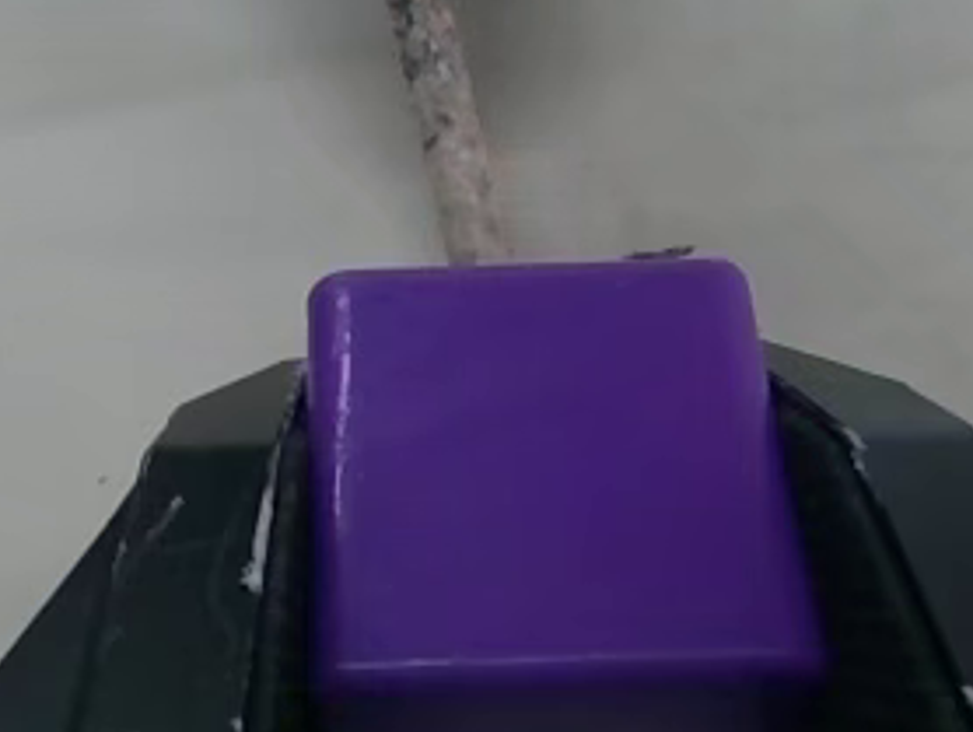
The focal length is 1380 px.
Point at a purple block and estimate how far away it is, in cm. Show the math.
Position in the image: (551, 513)
Edge pixels: (316, 571), (798, 552)
Span in the image = √((798 - 316)² + (571 - 552)²) = 482 px
Physical span ≈ 2.7 cm
Depth = focal length · physical span / span in the image = 1380 · 2.7 / 482 = 7.7 cm
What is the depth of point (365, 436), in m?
0.080
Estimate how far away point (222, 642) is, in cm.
6.5
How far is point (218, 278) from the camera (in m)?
0.119
